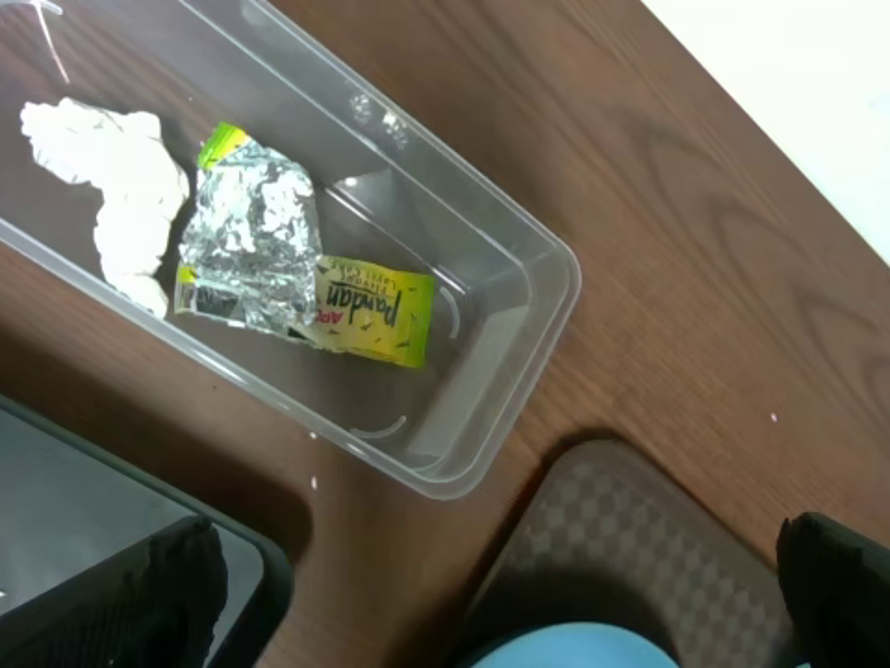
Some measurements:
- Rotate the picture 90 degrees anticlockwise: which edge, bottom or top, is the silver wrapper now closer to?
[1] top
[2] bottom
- 2
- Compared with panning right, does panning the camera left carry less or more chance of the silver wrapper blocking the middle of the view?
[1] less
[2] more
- 2
